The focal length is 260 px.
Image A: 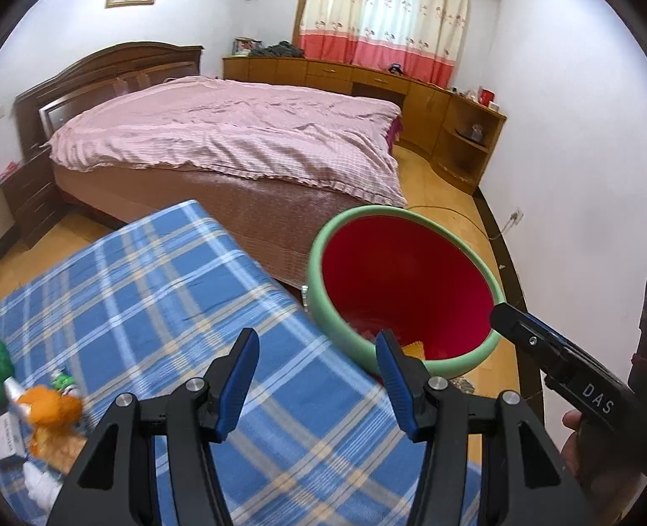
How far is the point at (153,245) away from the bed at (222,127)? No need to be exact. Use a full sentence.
Measured point to point, the point at (153,245) and the bed at (222,127) are 707 mm apart.
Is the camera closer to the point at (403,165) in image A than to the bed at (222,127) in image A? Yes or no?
No
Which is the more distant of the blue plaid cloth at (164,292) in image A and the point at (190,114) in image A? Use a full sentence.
Comparing how far the blue plaid cloth at (164,292) in image A and the point at (190,114) in image A are from the camera, the farther is the point at (190,114) in image A.
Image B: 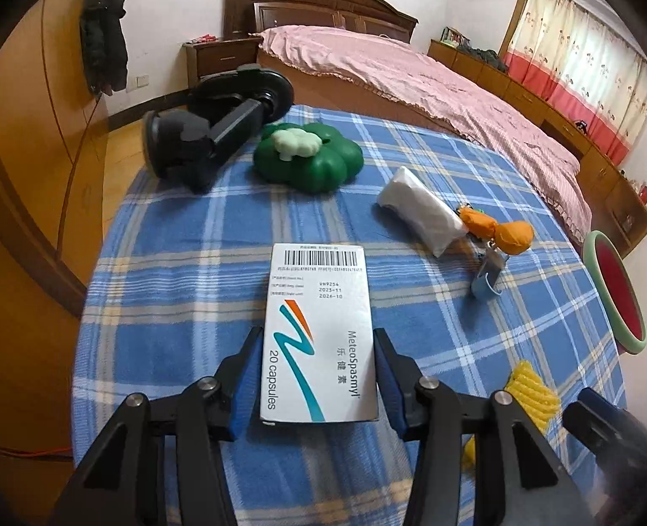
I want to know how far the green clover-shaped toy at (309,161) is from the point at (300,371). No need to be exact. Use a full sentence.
The distance from the green clover-shaped toy at (309,161) to the point at (300,371) is 145 mm.
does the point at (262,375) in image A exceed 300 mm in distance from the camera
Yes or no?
No
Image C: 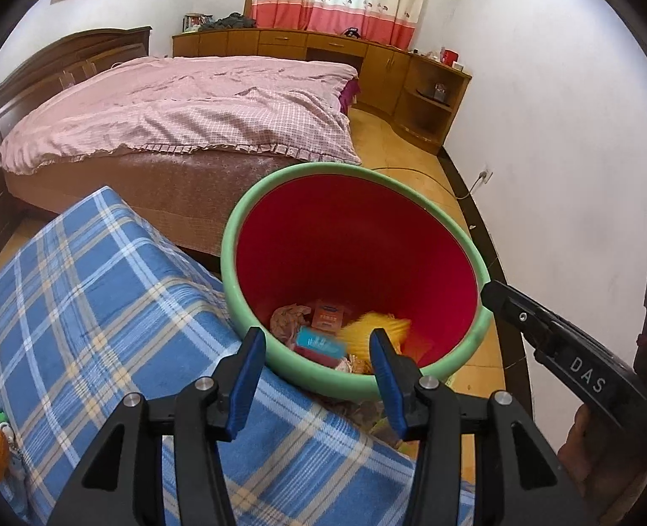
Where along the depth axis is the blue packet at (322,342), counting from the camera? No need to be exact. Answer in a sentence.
The distance between the camera and the blue packet at (322,342) comes out to 342 mm.
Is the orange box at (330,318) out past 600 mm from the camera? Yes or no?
No
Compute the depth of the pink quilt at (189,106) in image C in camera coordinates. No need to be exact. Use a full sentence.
From where the picture was taken, the pink quilt at (189,106) in image C is about 553 mm away.
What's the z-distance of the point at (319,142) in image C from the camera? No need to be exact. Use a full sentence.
Measured from the camera, the point at (319,142) in image C is 522 mm away.
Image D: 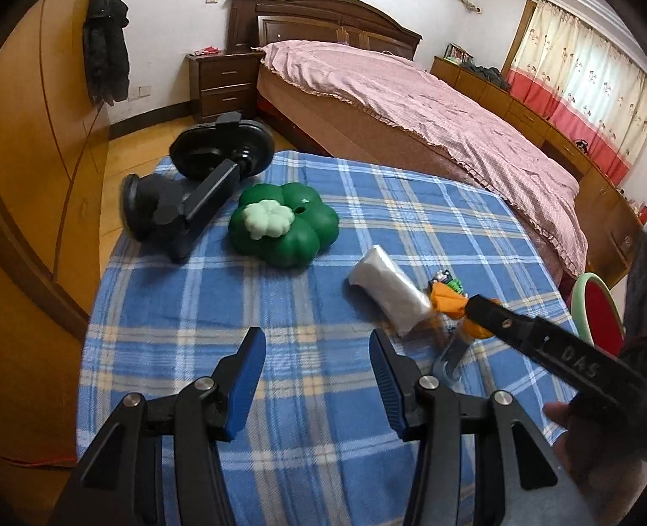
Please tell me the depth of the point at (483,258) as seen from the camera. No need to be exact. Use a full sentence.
From where the picture was taken, the point at (483,258) is about 271 mm away.
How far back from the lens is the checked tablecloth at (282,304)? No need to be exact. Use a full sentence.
The checked tablecloth at (282,304) lies at roughly 188 mm from the camera.
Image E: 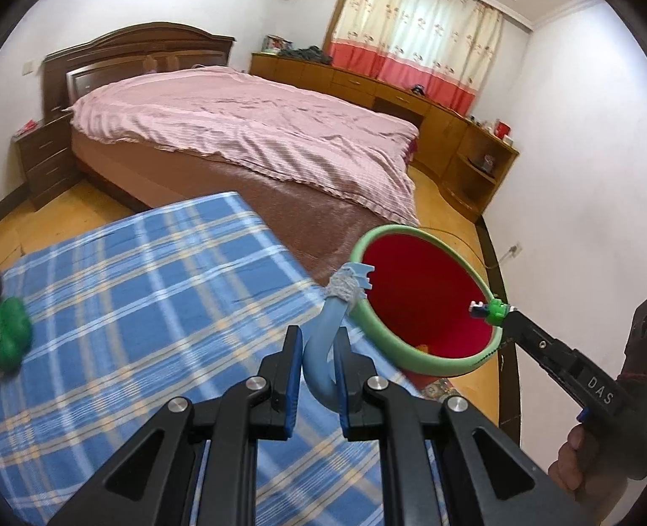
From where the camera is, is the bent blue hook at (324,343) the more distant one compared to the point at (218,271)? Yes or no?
No
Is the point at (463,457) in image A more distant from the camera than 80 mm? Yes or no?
No
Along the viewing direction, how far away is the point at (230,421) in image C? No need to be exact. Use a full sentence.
From the lens, the point at (230,421) in image C is about 64 mm away.
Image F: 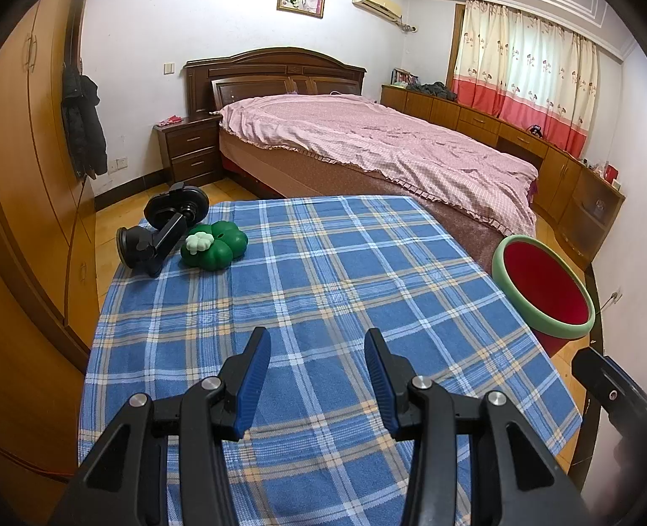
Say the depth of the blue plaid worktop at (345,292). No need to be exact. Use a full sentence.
The estimated depth of the blue plaid worktop at (345,292) from the camera is 310 mm.
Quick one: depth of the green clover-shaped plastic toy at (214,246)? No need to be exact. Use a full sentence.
The depth at the green clover-shaped plastic toy at (214,246) is 311 mm.
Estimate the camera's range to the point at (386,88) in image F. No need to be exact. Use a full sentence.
The point at (386,88) in image F appears at a camera distance of 2910 mm.
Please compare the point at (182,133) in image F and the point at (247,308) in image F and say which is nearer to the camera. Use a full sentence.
Comparing the point at (182,133) in image F with the point at (247,308) in image F, the nearer to the camera is the point at (247,308) in image F.
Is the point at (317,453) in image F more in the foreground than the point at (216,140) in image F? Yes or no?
Yes
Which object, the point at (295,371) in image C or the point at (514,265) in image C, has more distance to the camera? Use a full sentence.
Between the point at (295,371) in image C and the point at (514,265) in image C, the greater distance from the camera belongs to the point at (514,265) in image C.
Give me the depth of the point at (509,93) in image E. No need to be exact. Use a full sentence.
The distance from the camera to the point at (509,93) in image E is 1837 mm.
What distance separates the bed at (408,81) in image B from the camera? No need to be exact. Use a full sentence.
Seen from the camera, the bed at (408,81) in image B lies at a depth of 819 mm.
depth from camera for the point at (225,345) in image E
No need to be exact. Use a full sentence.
Seen from the camera, the point at (225,345) in image E lies at a depth of 224 mm.
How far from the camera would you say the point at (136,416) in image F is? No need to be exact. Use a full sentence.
The point at (136,416) in image F sits 52 mm from the camera.
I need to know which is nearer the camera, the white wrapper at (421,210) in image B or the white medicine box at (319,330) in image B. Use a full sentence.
Checking the white wrapper at (421,210) in image B against the white medicine box at (319,330) in image B, the one with less depth is the white medicine box.
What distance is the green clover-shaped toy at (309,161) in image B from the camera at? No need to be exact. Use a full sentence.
The estimated depth of the green clover-shaped toy at (309,161) in image B from the camera is 182 mm.
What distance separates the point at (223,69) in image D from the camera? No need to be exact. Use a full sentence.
The camera sees the point at (223,69) in image D at a depth of 1173 mm.
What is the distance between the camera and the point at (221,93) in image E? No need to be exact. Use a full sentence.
The photo places the point at (221,93) in image E at a depth of 1308 mm.
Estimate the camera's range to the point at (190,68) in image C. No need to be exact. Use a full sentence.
From where the picture was taken, the point at (190,68) in image C is about 1106 mm away.
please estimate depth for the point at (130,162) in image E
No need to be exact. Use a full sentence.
From where the picture was taken, the point at (130,162) in image E is about 817 mm away.
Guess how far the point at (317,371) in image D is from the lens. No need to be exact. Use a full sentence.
The z-distance from the camera to the point at (317,371) in image D is 162 mm.
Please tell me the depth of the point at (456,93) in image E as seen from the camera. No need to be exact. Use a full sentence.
Looking through the camera, the point at (456,93) in image E is about 2253 mm away.
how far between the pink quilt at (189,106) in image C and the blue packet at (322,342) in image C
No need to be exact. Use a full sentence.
The Euclidean distance from the pink quilt at (189,106) in image C to the blue packet at (322,342) in image C measures 692 mm.
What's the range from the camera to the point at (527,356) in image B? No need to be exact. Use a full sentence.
Measured from the camera, the point at (527,356) in image B is 145 mm away.
